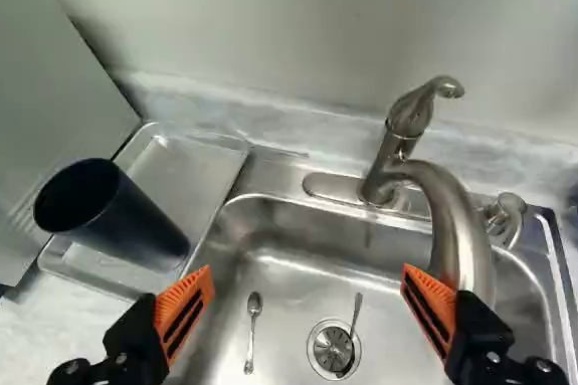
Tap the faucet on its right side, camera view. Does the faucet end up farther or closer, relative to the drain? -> Closer
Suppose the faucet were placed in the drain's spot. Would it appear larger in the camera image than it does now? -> No
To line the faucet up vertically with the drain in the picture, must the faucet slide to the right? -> No
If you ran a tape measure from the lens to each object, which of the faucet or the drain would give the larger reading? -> The drain
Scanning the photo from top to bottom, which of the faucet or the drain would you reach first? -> The faucet
